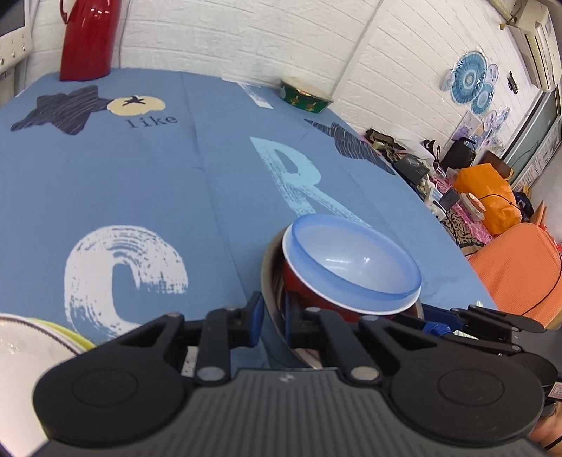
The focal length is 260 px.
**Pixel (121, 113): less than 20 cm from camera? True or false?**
false

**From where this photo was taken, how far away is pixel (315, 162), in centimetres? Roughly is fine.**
About 42 cm.

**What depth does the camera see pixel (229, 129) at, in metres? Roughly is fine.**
It's roughly 0.39 m from the lens.

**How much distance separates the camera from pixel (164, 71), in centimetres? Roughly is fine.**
The camera is 52 cm from pixel (164, 71).

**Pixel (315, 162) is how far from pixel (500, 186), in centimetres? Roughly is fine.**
119 cm or so.

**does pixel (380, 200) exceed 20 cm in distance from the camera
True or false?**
true

